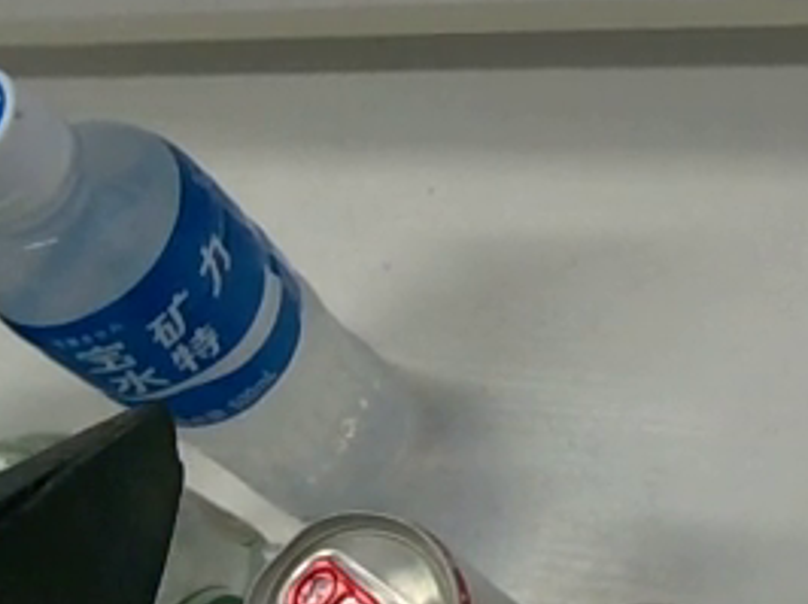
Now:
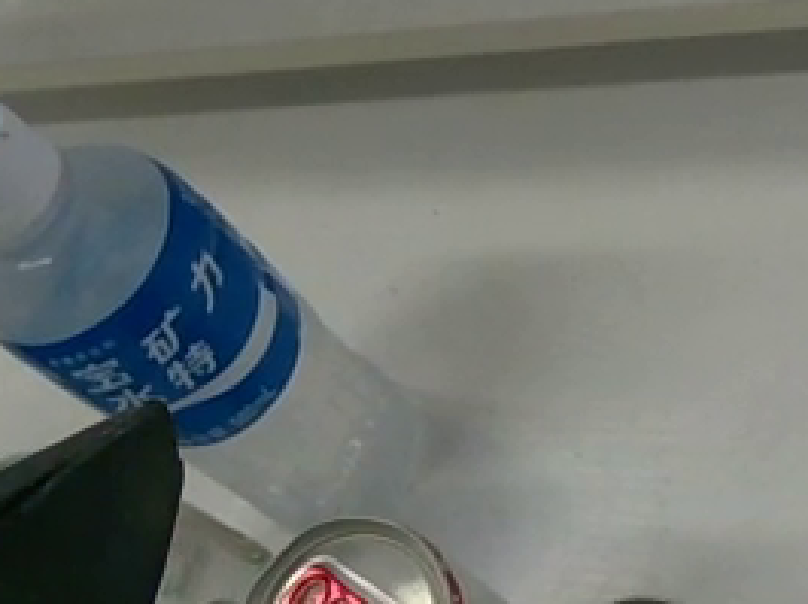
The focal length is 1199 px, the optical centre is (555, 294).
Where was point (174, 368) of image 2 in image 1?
[179, 352]
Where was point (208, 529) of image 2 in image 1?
[200, 511]
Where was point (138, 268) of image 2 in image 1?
[147, 252]
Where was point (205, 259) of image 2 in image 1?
[213, 243]
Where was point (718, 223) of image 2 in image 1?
[717, 214]
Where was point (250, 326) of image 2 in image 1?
[255, 309]
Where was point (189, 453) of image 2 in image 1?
[188, 435]
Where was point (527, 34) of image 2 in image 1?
[534, 16]
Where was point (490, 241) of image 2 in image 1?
[486, 221]
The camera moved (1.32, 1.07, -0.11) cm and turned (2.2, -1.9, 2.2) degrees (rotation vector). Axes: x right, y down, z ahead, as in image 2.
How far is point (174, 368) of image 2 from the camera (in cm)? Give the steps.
In image 1: (179, 352)
Lens distortion: small
Corrected for the turn = (179, 352) rotated by (-2.2, 1.9, -2.2) degrees = (225, 411)
Shift in x = 225 − 174 = 51 px
Pixels from centre = 225 − 555 = -330 px
Depth = (focal length × move right − pixels from centre × move ahead) ÷ shift = (1199 × 1.32 − (-330) × (-0.11)) ÷ 51 = (1582.68 − 36.3) ÷ 51 = 1546.38 ÷ 51 = 30.3 cm
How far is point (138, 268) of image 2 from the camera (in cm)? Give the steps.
In image 1: (147, 252)
Lens distortion: small
Corrected for the turn = (147, 252) rotated by (-2.2, 1.9, -2.2) degrees = (191, 313)
Shift in x = 191 − 138 = 53 px
Pixels from centre = 191 − 555 = -364 px
Depth = (focal length × move right − pixels from centre × move ahead) ÷ shift = (1199 × 1.32 − (-364) × (-0.11)) ÷ 53 = (1582.68 − 40.04) ÷ 53 = 1542.64 ÷ 53 = 29.1 cm
